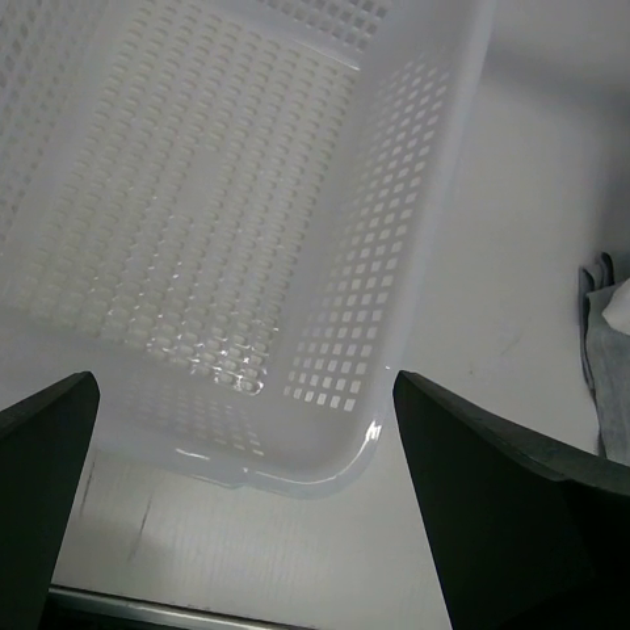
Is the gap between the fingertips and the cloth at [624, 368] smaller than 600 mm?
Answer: Yes.
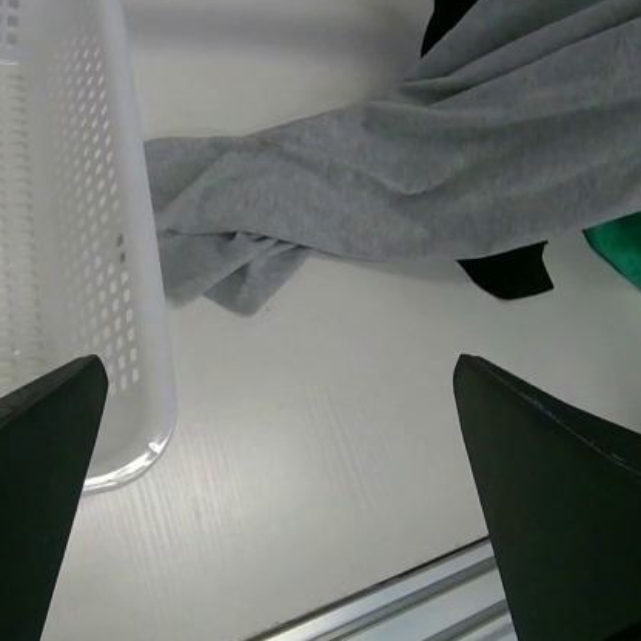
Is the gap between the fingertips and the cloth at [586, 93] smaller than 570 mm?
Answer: Yes.
